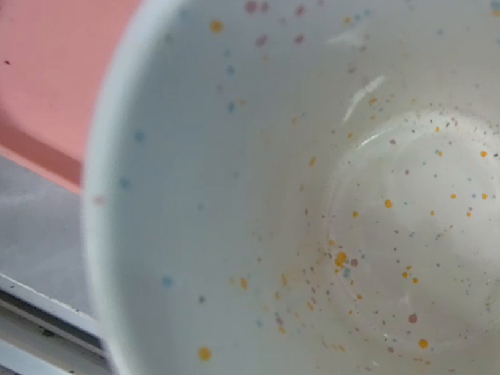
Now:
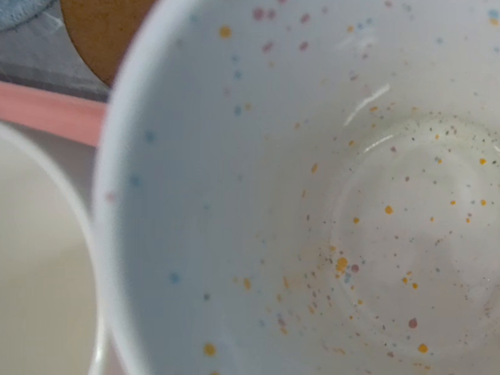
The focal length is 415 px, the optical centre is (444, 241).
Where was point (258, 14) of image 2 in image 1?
moved
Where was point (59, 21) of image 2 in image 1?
out of view
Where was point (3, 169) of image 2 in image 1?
out of view
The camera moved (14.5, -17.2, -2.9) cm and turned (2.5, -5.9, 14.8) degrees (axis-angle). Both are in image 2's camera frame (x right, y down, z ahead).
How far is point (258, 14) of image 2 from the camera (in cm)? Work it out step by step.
In image 1: it moved, so can't triangulate
Depth ≈ 6.2 cm
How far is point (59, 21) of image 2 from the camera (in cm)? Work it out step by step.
In image 1: out of view, so can't triangulate
Depth ≈ 19.9 cm
